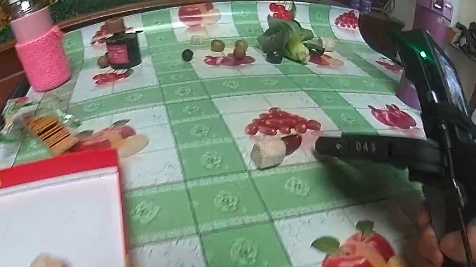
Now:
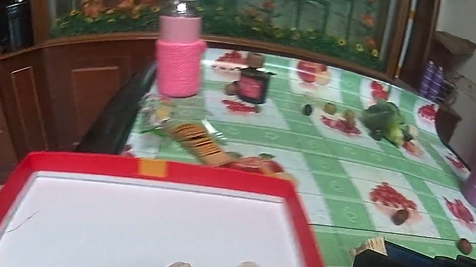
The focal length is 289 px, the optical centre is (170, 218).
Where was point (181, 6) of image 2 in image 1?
[25, 4]
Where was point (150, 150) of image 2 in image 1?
[11, 156]
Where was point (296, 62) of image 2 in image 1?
[177, 10]
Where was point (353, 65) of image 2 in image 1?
out of view
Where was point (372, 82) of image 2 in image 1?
[271, 4]
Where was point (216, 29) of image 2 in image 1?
[118, 0]
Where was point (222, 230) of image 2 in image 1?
[47, 222]
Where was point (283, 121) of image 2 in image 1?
[154, 76]
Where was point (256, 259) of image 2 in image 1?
[76, 244]
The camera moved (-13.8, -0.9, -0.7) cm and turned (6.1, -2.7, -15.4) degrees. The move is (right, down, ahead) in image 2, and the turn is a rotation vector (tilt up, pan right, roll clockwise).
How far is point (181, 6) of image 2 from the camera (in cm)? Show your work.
In image 1: (25, 4)
Lens distortion: too large to triangulate
Depth ≈ 36.6 cm
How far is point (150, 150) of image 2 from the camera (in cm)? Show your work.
In image 1: (11, 156)
Lens distortion: too large to triangulate
Depth ≈ 34.4 cm
